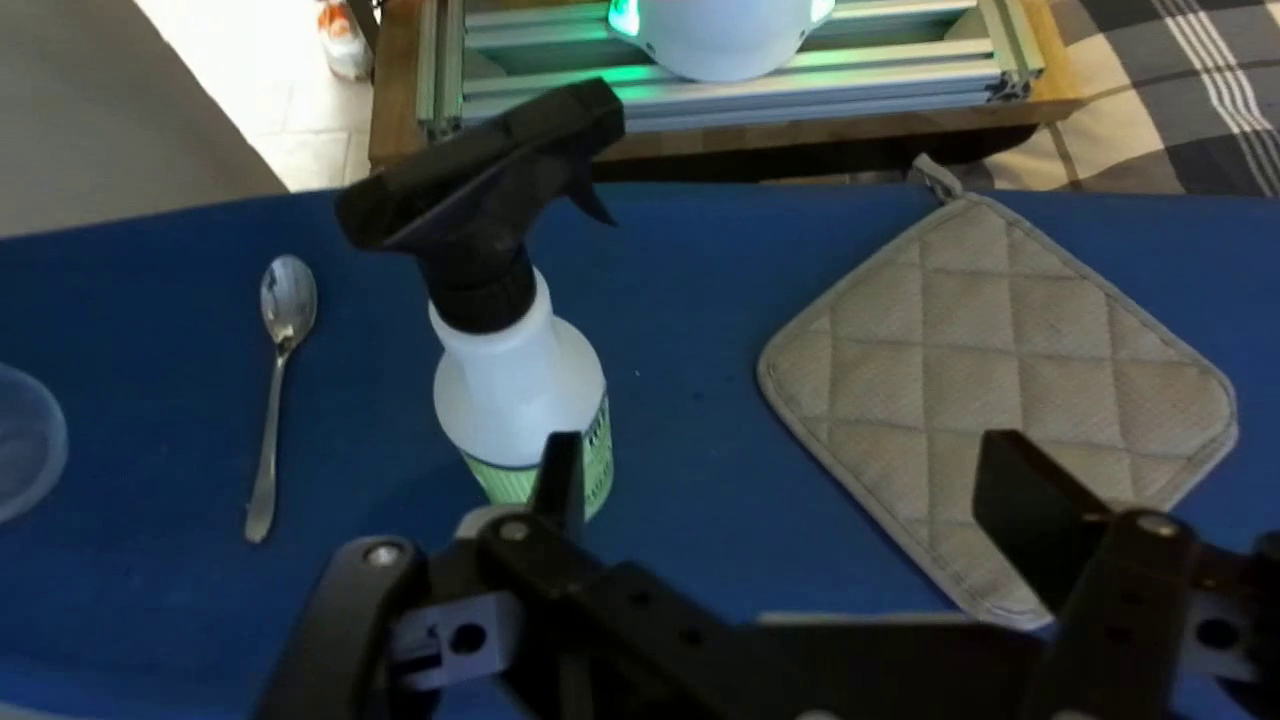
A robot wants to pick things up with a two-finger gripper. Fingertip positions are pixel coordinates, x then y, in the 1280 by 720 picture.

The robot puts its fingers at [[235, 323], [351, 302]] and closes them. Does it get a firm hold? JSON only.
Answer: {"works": true}

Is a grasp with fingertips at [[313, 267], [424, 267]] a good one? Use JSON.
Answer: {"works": false, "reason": "finger_hits_object"}

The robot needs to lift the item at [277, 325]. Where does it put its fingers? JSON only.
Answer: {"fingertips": [[252, 310], [333, 303]]}

